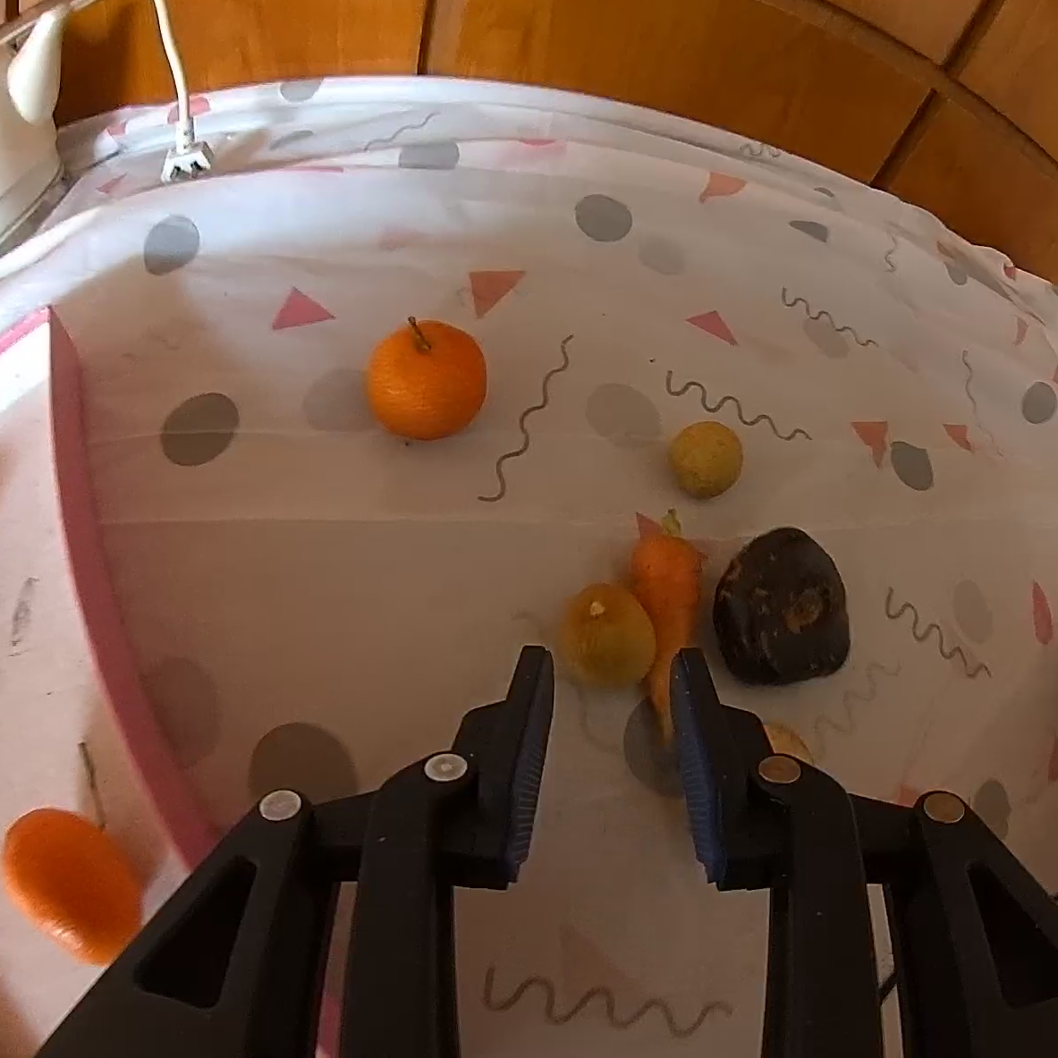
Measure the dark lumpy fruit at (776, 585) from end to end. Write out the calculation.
Physical span ~ 4.7 cm
Endpoints: (771, 530), (787, 684)
Apparent span = sqrt((787 - 771)**2 + (684 - 530)**2) = 155 px
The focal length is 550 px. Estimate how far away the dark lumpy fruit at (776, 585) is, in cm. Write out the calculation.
Depth = focal length * physical span / apparent span = 550 * 4.7 / 155 = 16.7 cm
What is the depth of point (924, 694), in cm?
18.1
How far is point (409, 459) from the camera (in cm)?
16.9
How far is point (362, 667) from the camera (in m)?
0.134
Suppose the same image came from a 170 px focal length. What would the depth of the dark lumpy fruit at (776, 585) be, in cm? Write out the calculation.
Depth = focal length * physical span / apparent span = 170 * 4.7 / 155 = 5.2 cm
